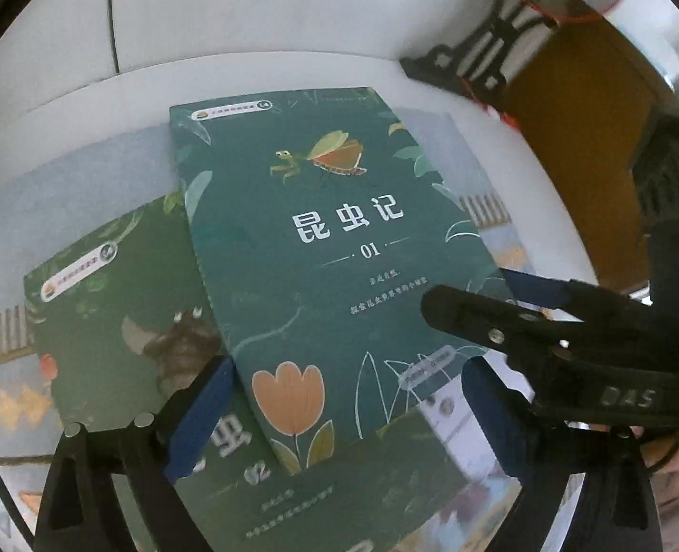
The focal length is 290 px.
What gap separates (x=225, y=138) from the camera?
0.501 feet

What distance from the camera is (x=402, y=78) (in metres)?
0.260

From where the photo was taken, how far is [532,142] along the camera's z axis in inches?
12.99

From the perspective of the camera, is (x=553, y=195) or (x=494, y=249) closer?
(x=494, y=249)

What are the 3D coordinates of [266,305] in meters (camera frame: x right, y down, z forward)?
(-0.032, 0.013, 0.126)

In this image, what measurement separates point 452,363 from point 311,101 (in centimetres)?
19.6

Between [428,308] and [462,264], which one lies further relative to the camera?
[462,264]

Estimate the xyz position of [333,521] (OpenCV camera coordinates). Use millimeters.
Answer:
(-4, 115, 101)

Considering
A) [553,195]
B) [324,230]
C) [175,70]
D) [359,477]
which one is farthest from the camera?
[553,195]

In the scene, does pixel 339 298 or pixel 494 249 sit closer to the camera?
pixel 339 298

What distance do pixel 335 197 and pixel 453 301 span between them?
85 millimetres

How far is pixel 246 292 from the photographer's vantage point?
126 mm

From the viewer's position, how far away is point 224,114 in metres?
0.160

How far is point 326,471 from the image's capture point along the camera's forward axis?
11.0 cm

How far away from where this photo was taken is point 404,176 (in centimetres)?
17.9

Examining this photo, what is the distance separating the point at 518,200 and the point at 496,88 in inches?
7.20

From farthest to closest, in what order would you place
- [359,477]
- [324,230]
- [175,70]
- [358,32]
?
1. [358,32]
2. [175,70]
3. [324,230]
4. [359,477]

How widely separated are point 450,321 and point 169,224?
0.140 meters

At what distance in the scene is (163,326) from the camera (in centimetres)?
11.3

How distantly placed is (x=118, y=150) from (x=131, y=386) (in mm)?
147

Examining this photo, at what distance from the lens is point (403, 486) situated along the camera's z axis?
0.116m

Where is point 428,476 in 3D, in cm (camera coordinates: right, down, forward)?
(4.6, 10.5, 12.1)

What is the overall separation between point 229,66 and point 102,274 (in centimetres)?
20.0
